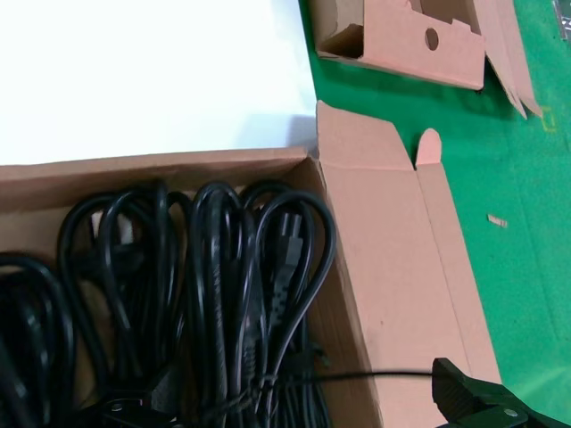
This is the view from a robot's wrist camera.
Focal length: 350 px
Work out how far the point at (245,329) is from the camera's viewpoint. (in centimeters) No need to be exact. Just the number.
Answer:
16
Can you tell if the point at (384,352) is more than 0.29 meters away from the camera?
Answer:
no
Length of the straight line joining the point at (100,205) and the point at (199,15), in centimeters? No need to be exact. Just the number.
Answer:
16
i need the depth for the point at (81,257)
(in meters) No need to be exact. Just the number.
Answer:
0.18
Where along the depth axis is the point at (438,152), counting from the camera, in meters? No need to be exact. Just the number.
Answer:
0.37
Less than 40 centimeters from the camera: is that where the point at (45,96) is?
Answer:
yes
